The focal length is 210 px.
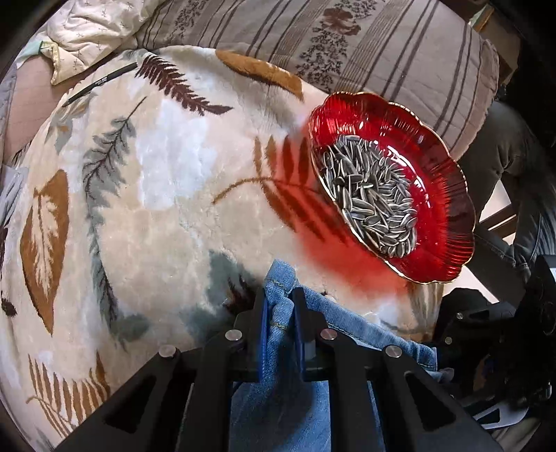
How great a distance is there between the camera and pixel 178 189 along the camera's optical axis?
162 millimetres

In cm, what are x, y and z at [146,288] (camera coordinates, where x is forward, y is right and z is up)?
(12.8, -9.2, -3.5)

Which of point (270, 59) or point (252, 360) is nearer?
point (252, 360)

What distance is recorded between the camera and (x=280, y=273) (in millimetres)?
135

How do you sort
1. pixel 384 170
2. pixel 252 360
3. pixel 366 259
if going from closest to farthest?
pixel 252 360 < pixel 366 259 < pixel 384 170

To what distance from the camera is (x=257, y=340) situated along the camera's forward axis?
0.251 feet

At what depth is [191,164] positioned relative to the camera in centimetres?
17.1

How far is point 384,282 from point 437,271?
0.052 m

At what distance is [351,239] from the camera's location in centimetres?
17.2

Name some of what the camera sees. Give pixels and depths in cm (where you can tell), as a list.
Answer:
- leaf-patterned plush blanket (156, 209): 15.5 cm
- striped cushion (348, 45)
- black pen (101, 82)

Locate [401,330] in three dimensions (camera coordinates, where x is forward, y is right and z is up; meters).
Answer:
(0.156, 0.112, -0.082)

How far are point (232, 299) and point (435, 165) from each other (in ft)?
0.874

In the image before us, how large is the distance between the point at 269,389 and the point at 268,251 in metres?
0.096

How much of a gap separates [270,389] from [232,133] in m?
0.209

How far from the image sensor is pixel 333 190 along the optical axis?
6.74 inches

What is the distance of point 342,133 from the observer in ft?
0.627

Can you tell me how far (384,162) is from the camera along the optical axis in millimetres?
203

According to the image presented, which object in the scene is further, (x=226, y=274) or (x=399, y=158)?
(x=399, y=158)
